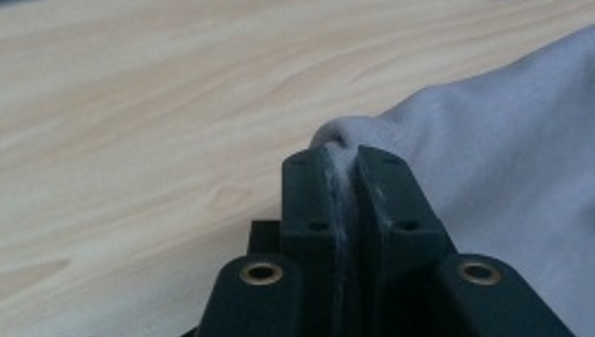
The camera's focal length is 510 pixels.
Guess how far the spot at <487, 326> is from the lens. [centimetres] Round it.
approximately 6 centimetres
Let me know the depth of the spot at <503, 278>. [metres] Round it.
approximately 0.07 metres
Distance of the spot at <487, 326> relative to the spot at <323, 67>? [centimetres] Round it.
approximately 25 centimetres
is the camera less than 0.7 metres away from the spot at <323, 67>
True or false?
true
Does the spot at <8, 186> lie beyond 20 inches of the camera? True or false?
false
